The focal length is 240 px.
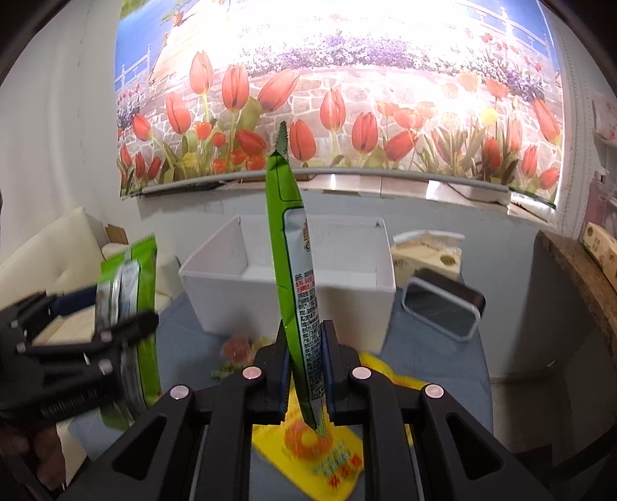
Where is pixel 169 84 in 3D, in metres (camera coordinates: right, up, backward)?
(-0.379, 0.513, -0.438)

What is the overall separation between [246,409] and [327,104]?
0.548 m

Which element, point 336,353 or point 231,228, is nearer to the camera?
point 336,353

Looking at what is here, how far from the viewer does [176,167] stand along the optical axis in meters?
0.594

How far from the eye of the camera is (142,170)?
0.626m

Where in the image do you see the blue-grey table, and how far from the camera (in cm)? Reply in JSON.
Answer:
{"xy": [424, 347], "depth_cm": 30.5}

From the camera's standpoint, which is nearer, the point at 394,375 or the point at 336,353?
the point at 336,353

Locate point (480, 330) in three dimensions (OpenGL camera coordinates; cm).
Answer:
(58.3, -21.1, -60.5)

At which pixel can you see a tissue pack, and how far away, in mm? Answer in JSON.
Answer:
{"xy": [424, 254], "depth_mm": 372}

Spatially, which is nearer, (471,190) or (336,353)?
(336,353)

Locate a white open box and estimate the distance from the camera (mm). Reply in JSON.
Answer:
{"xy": [256, 304], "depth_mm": 299}

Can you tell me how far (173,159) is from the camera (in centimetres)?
58.5

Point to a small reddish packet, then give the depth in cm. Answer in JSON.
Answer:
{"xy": [235, 347], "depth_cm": 29.3}

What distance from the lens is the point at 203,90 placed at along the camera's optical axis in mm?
450

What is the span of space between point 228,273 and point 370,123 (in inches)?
17.20

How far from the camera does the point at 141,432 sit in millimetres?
44

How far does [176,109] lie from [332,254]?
1.943 feet

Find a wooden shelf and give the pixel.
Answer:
(579, 270)

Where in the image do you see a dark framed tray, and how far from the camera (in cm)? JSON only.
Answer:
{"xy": [444, 305], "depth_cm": 30.7}

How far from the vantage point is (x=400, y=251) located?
0.390 m

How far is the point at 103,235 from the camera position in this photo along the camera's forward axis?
101.5cm

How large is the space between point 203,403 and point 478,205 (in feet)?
2.126

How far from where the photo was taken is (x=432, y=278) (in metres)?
0.332
